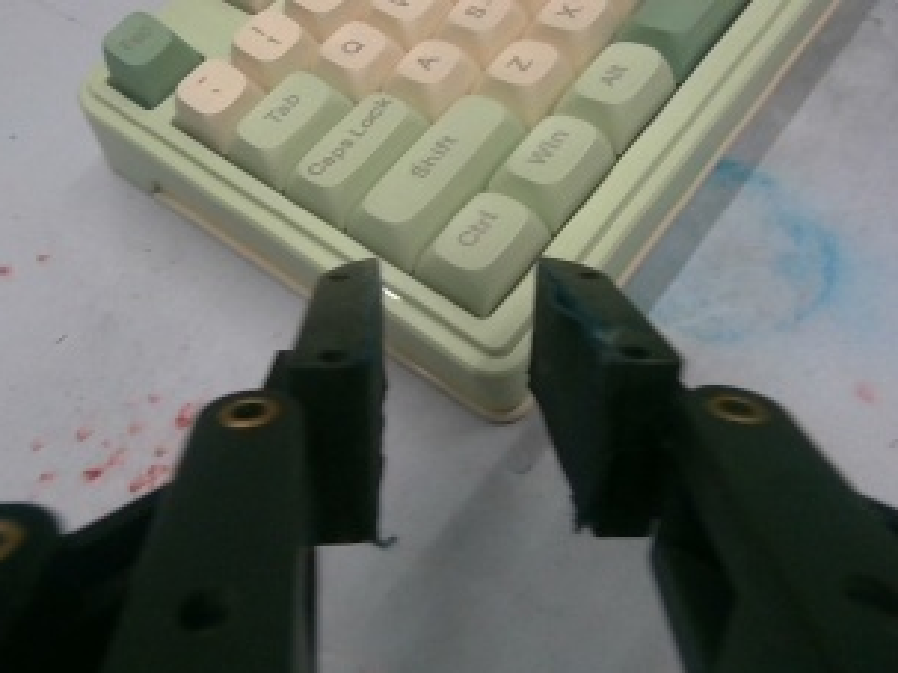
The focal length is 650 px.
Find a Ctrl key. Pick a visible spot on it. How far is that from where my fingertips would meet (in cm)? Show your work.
Where the fingertips would meet: at (453, 328), depth ~ 10.8 cm
Ctrl key: at (481, 253), depth ~ 12.0 cm
Ahead = object depth - fingertip depth = 12.0 - 10.8 = 1.2 cm
Right of the fingertips ~ 0.6 cm
Down from the fingertips ~ -1.5 cm
Total distance = sqrt(ahead**2 + right**2 + down**2) = sqrt(1.2**2 + 0.6**2 + (-1.5)**2) = 2.0 cm
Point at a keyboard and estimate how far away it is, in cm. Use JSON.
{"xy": [449, 137], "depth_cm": 13.4}
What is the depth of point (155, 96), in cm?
15.8
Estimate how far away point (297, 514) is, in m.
0.06
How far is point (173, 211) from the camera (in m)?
0.18
